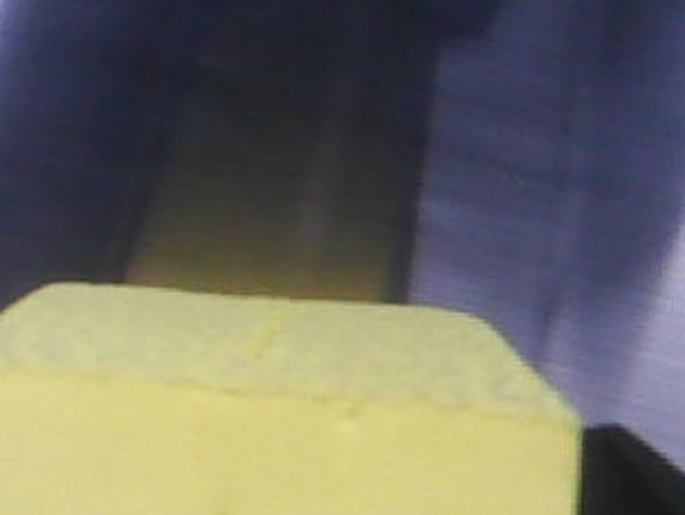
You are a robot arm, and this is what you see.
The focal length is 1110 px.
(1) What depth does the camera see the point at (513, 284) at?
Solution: Around 7.9 inches.
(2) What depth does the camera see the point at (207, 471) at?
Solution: Around 3.2 inches.
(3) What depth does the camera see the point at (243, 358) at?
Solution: Around 3.4 inches.
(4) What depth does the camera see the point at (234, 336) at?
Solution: Around 3.7 inches.
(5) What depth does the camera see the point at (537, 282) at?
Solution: Around 8.0 inches.
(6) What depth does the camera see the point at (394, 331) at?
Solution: Around 4.0 inches.
